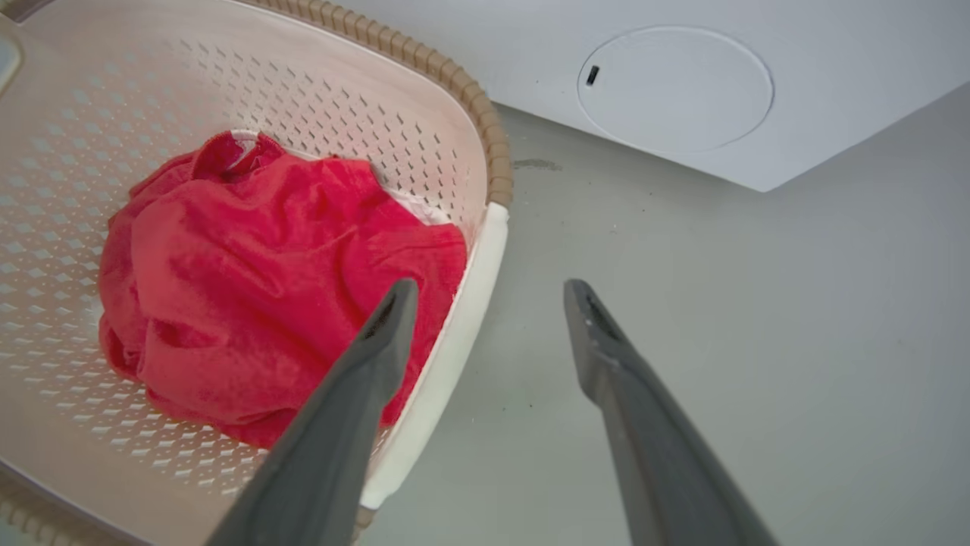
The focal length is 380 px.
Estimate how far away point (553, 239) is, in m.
0.339
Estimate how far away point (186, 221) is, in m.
0.264
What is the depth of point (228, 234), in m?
0.267
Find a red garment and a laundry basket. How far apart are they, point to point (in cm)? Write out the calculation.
Red garment: at (261, 249), depth ~ 26.3 cm
Laundry basket: at (136, 74), depth ~ 26.5 cm
Difference across the image ~ 16.2 cm
Depth difference = 26.5 - 26.3 = 0.2 cm
Straight-line distance = sqrt(difference across the image**2 + depth difference**2) = sqrt(16.2**2 + 0.2**2) = 16.2 cm
